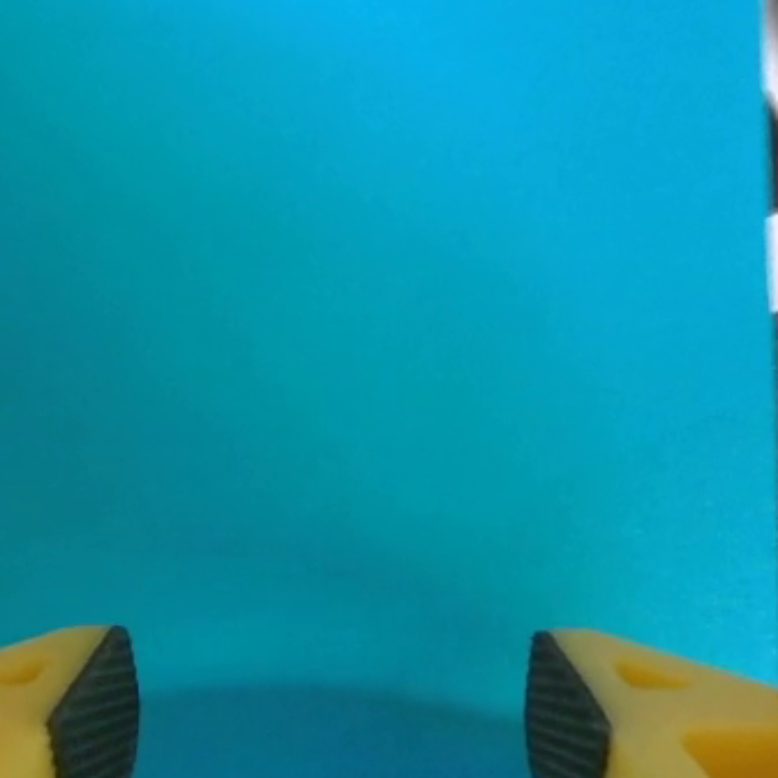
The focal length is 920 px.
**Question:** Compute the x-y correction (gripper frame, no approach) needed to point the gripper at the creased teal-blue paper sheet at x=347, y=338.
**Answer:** Right: 0.1cm / up: 2.9cm

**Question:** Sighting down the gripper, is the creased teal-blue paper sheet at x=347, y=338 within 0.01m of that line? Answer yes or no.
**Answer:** No

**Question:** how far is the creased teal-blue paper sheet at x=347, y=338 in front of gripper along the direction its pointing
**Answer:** About 1.8cm

